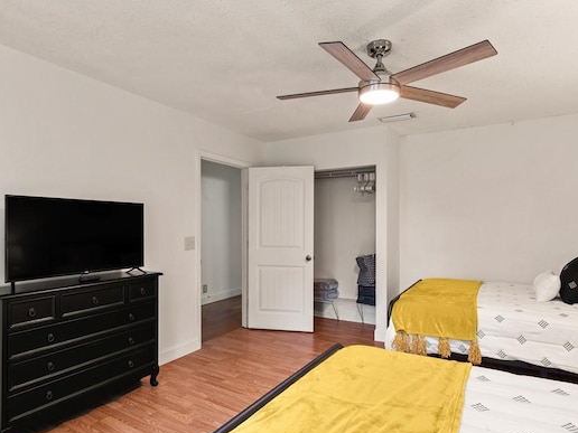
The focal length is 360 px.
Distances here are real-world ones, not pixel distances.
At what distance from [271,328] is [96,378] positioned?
237cm

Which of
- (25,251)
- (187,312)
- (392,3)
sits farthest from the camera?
(187,312)

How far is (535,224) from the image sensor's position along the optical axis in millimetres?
4005

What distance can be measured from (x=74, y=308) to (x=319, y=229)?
11.8 ft

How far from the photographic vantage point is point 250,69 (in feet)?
9.12

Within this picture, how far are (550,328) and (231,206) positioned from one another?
17.1 feet

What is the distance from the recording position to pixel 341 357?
1943mm

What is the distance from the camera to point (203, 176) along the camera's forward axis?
20.5ft

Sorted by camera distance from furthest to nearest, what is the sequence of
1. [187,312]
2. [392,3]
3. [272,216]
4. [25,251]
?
[272,216] → [187,312] → [25,251] → [392,3]

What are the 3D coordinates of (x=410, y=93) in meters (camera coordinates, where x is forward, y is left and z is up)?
(2.36, -0.80, 0.81)

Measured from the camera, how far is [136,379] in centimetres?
293

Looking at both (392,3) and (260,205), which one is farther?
(260,205)

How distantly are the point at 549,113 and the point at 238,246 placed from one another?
5063mm

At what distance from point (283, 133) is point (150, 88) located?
1868 mm

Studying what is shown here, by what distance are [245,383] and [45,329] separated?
5.17ft

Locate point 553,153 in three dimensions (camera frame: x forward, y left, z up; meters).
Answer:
(3.91, -2.93, 0.69)

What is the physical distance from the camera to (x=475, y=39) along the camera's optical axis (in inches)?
89.3

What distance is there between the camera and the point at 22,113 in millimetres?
2624

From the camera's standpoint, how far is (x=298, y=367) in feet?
11.3

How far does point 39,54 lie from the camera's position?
2.63m

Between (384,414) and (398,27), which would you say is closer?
(384,414)

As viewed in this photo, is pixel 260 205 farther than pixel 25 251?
Yes

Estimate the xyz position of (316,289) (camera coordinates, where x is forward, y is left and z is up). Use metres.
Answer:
(5.14, -0.40, -1.04)
